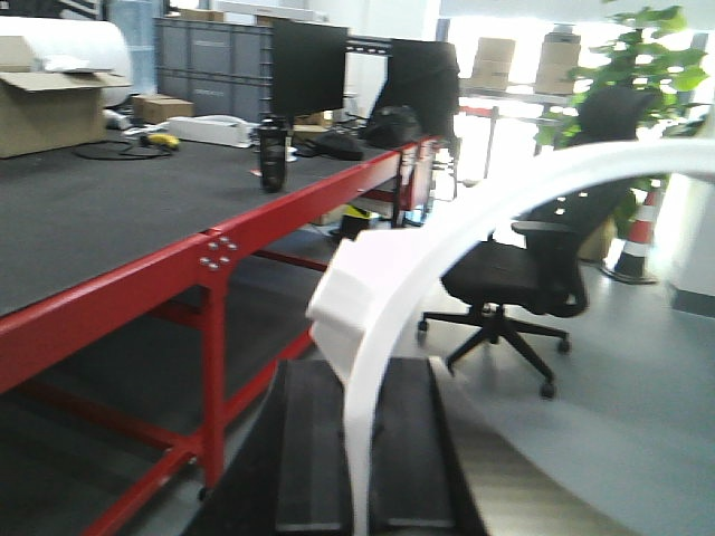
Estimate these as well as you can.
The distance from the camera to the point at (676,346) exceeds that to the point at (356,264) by 2.27 metres.
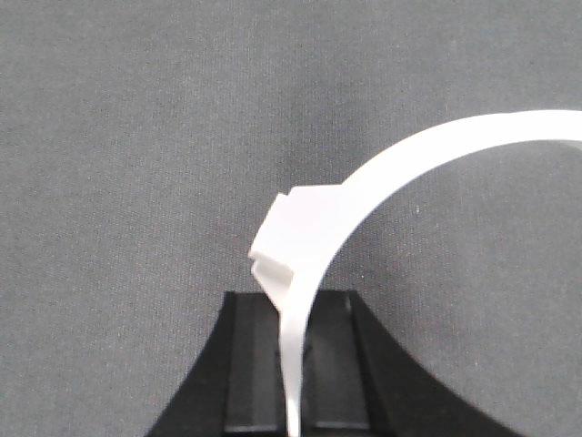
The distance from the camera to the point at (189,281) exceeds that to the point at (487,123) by 0.18 metres.
